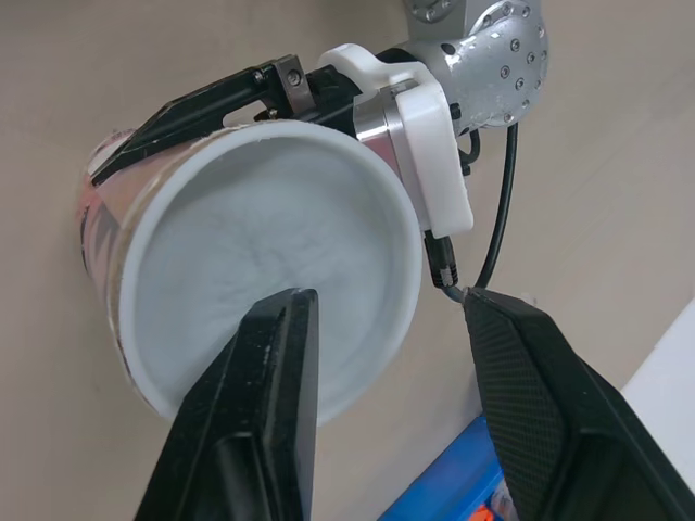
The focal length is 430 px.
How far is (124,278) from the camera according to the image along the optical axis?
7.1cm

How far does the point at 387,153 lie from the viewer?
0.413 feet

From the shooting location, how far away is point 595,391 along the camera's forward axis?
63 millimetres

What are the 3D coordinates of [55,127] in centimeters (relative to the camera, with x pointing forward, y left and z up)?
(17.5, 12.2, 5.6)

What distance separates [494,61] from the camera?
0.17 meters

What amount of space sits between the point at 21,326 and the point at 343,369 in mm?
166

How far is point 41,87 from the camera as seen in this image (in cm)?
16.8

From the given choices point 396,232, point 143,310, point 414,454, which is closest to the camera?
point 143,310

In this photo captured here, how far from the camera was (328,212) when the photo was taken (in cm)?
10.4

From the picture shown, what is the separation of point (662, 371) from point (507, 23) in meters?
0.69

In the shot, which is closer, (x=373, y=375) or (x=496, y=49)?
(x=373, y=375)

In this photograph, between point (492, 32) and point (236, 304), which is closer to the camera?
point (236, 304)

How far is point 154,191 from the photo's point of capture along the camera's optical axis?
0.240 feet

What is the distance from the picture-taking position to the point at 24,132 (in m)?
0.17

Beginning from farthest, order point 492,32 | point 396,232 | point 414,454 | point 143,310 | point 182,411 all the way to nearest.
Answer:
point 414,454 → point 492,32 → point 396,232 → point 143,310 → point 182,411

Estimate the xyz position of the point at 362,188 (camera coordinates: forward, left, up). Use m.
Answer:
(0.102, -0.003, 0.018)

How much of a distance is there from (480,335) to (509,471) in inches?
1.05

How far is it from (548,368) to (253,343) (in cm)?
4.7

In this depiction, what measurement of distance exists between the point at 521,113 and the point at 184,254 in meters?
0.17

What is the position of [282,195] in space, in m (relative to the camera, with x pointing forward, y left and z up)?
(0.097, 0.015, 0.015)

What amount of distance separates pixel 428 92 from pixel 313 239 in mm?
56

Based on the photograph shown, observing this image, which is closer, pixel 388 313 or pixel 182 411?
pixel 182 411

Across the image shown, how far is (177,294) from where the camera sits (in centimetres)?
9.0
